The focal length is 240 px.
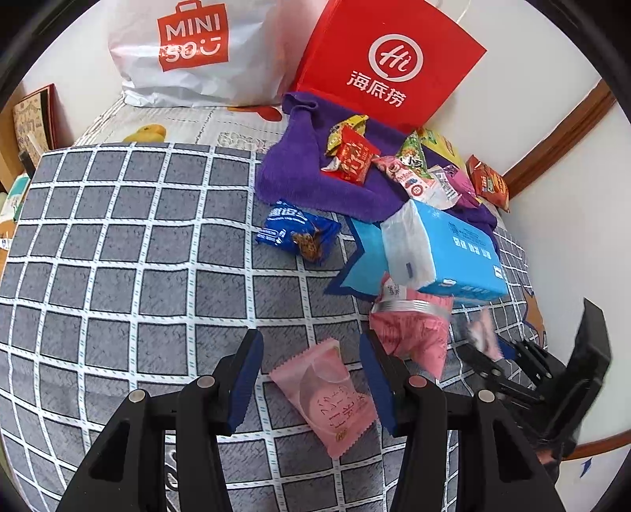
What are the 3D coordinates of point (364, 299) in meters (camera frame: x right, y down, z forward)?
(0.045, 0.022, 0.202)

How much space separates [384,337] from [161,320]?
160 mm

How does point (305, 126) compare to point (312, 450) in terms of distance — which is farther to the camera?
point (305, 126)

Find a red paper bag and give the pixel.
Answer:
(387, 59)

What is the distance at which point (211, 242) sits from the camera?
0.172 meters

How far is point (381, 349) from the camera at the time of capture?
0.095 metres

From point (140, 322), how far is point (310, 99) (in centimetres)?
32.6

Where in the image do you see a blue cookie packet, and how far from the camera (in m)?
(300, 232), 0.191 m

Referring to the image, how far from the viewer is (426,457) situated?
0.042 m

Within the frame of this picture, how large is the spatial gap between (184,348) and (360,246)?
17.5cm

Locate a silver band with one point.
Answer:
[409, 306]

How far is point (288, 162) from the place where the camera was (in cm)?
19.6

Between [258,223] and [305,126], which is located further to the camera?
[305,126]

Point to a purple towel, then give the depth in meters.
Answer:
(300, 169), 0.195 meters

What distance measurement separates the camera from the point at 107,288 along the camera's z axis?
12.7 cm

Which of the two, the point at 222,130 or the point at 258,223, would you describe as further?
the point at 222,130

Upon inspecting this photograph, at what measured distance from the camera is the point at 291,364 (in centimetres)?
14.8

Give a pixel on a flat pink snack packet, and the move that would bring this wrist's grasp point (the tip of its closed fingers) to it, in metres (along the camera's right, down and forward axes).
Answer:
(327, 394), offset (0.011, 0.043, 0.012)

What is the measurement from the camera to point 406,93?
278 millimetres

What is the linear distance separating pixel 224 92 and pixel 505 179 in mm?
790

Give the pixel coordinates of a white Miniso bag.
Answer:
(197,51)

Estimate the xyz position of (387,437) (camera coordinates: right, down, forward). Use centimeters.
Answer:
(6.0, 12.6, 15.0)

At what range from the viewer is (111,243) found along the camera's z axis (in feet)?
0.458
